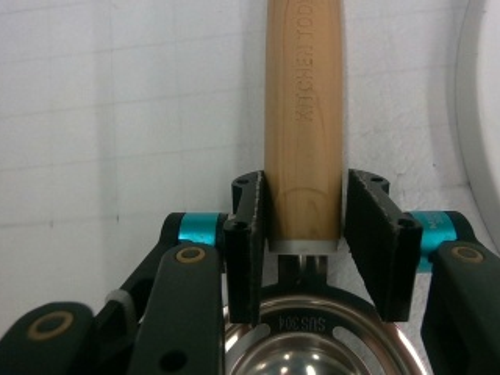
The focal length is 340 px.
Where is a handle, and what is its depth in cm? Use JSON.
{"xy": [305, 94], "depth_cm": 9.3}
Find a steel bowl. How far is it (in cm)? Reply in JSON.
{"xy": [308, 344], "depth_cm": 9.0}
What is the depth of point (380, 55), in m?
0.116
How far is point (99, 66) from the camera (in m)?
0.125
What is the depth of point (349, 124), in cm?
11.5
